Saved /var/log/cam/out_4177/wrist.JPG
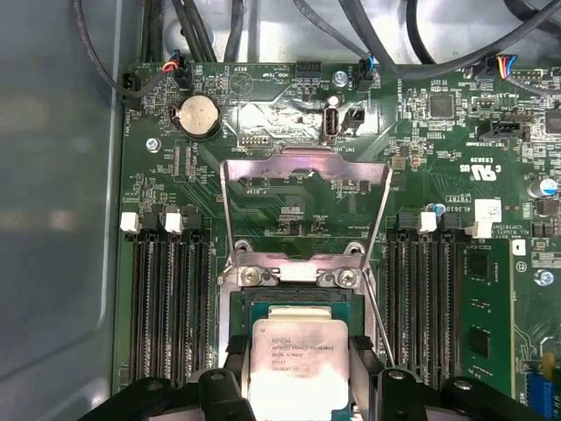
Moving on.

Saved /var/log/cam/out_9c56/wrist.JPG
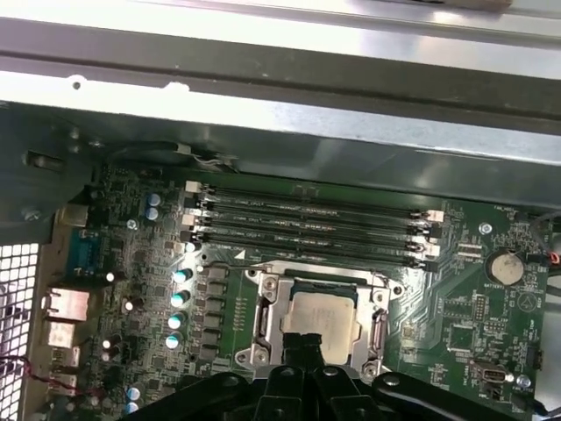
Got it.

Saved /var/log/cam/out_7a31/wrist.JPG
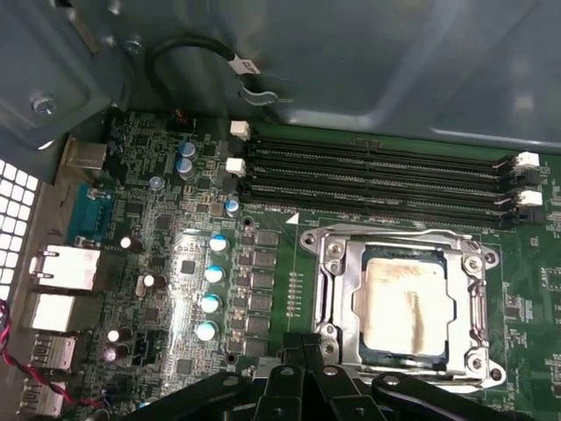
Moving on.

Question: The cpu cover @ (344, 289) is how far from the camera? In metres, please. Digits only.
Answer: 0.166

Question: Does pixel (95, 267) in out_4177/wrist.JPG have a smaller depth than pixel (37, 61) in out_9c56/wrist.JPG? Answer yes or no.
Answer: no

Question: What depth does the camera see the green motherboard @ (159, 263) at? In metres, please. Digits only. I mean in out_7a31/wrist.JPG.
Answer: 0.172

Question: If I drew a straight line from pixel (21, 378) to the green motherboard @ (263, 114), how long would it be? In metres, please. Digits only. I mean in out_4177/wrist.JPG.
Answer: 0.145

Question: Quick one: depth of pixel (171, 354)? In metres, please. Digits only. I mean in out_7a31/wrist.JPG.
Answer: 0.162

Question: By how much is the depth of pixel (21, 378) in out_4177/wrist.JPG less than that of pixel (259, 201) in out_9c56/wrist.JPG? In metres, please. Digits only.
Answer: 0.110

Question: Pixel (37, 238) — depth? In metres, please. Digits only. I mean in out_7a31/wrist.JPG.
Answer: 0.142

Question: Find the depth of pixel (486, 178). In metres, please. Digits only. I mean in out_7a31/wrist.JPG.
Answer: 0.186

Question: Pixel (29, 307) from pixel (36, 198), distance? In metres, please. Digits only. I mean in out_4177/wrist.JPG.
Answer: 0.037

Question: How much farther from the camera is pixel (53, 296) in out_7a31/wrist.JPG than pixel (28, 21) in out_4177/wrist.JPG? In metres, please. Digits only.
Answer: 0.025

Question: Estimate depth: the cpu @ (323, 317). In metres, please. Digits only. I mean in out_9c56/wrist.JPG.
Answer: 0.216

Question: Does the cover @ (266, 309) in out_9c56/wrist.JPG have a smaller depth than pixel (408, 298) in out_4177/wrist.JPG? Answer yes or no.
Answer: no

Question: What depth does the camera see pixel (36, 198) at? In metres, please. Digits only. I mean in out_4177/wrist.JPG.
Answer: 0.120

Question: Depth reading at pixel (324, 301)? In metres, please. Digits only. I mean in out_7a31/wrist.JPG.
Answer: 0.167

